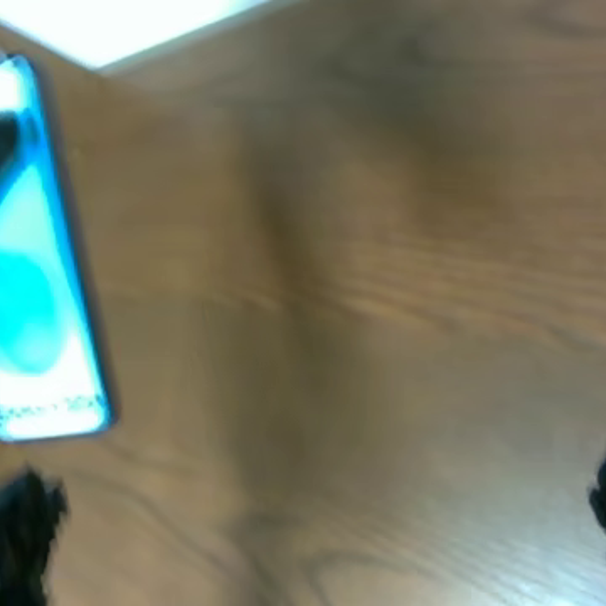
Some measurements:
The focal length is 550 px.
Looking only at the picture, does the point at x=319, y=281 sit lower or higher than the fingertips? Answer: In the picture, the point at x=319, y=281 appears higher than the fingertips.
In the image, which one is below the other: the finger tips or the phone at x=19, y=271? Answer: The finger tips appear below the phone at x=19, y=271 in the image.
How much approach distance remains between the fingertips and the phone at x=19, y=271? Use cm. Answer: 14.2 centimeters more.
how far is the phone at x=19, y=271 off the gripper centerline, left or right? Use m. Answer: Probably 0.122 meters to the left.
